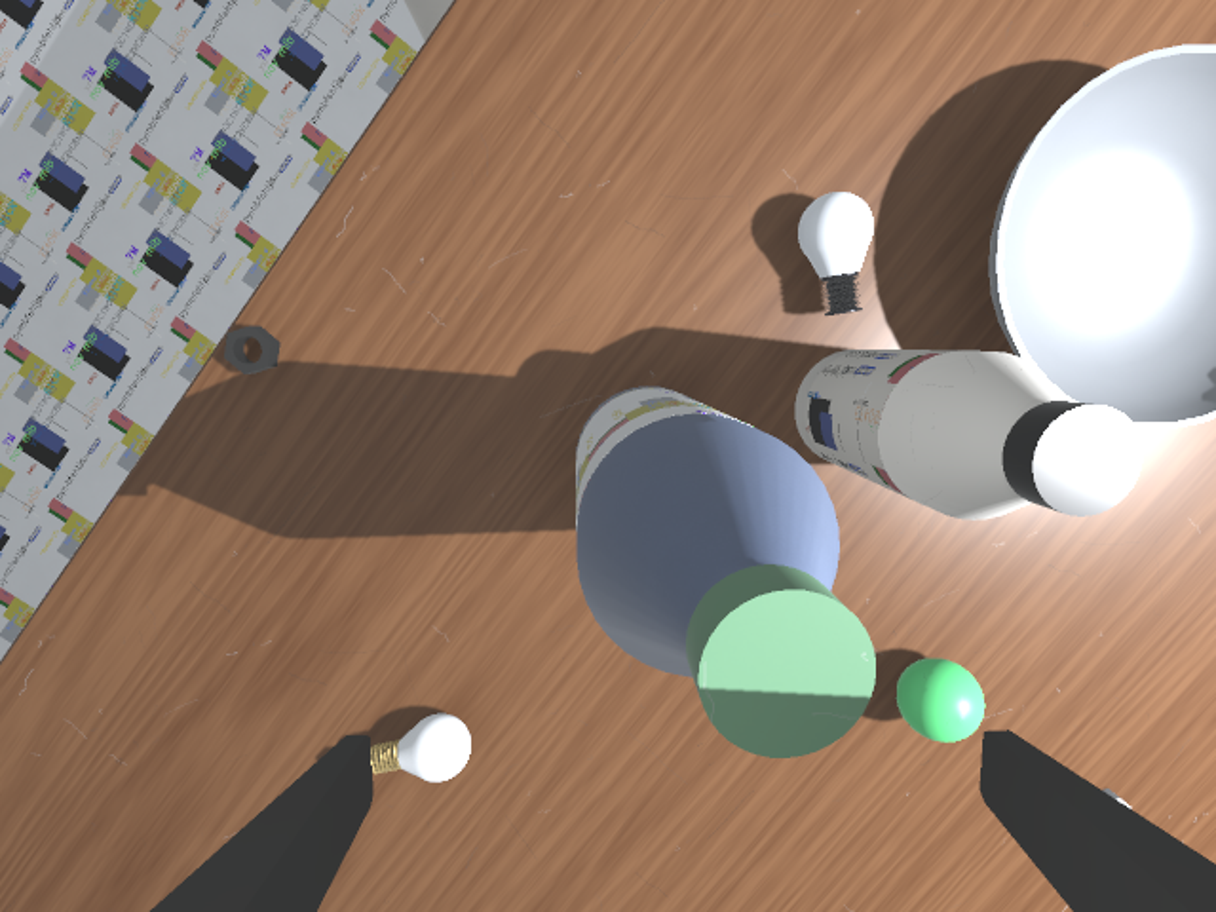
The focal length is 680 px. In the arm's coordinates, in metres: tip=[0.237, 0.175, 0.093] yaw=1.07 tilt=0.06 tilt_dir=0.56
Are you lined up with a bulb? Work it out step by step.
Bulb: at (836, 246)
Going straight down, the gripper lands at: (645, 636)
Gap right in the image ≈ 0.098 m
Gap up in the image ≈ 0.107 m
Image right, in the arm's axes = (cos(yaw), sin(yaw)) = (cos(1.07), sin(1.07)) = (0.480, 0.877)
Image up, in the arm's axes = (-sin(yaw), cos(yaw)) = (-0.877, 0.480)
Move = gap right × image right + gap up × image up = 0.098 × (0.480, 0.877) + 0.107 × (-0.877, 0.480) = (-0.047, 0.137) m
Goal = tip + move = (0.237, 0.175) + (-0.047, 0.137) = (0.190, 0.312) m
Distance to move = √((-0.047)² + 0.137²) = 0.145 m
Lined up (within 0.02 m)? 0.145 ≥ 0.02, so no
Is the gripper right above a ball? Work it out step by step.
Ball: at (939, 700)
Going straight down, the gripper lands at: (645, 636)
Gap right in the image ≈ 0.154 m
Gap up in the image ≈ -0.102 m
Image right, in the arm's axes = (cos(yaw), sin(yaw)) = (cos(1.07), sin(1.07)) = (0.480, 0.877)
Image up, in the arm's axes = (-sin(yaw), cos(yaw)) = (-0.877, 0.480)
Move = gap right × image right + gap up × image up = 0.154 × (0.480, 0.877) + (-0.102) × (-0.877, 0.480) = (0.163, 0.086) m
Goal = tip + move = (0.237, 0.175) + (0.163, 0.086) = (0.400, 0.261) m
Distance to move = √(0.163² + 0.086²) = 0.184 m
Lined up (within 0.02 m)? 0.184 ≥ 0.02, so no
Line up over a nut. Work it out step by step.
Nut: at (238, 352)
Going straight down, the gripper lands at: (645, 636)
Gap right in the image ≈ -0.168 m
Gap up in the image ≈ 0.064 m
Image right, in the arm's axes = (cos(yaw), sin(yaw)) = (cos(1.07), sin(1.07)) = (0.480, 0.877)
Image up, in the arm's axes = (-sin(yaw), cos(yaw)) = (-0.877, 0.480)
Move = gap right × image right + gap up × image up = -0.168 × (0.480, 0.877) + 0.064 × (-0.877, 0.480) = (-0.137, -0.117) m
Goal = tip + move = (0.237, 0.175) + (-0.137, -0.117) = (0.100, 0.058) m
Distance to move = √((-0.137)² + (-0.117)²) = 0.180 m
Lined up before moving (within 0.02 m)? 0.180 ≥ 0.02, so no
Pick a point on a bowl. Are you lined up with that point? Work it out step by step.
Bowl: at (1120, 242)
Going straight down, the gripper lands at: (645, 636)
Gap right in the image ≈ 0.243 m
Gap up in the image ≈ 0.112 m
Image right, in the arm's axes = (cos(yaw), sin(yaw)) = (cos(1.07), sin(1.07)) = (0.480, 0.877)
Image up, in the arm's axes = (-sin(yaw), cos(yaw)) = (-0.877, 0.480)
Move = gap right × image right + gap up × image up = 0.243 × (0.480, 0.877) + 0.112 × (-0.877, 0.480) = (0.018, 0.267) m
Goal = tip + move = (0.237, 0.175) + (0.018, 0.267) = (0.255, 0.442) m
Distance to move = √(0.018² + 0.267²) = 0.268 m
Lined up (within 0.02 m)? 0.268 ≥ 0.02, so no
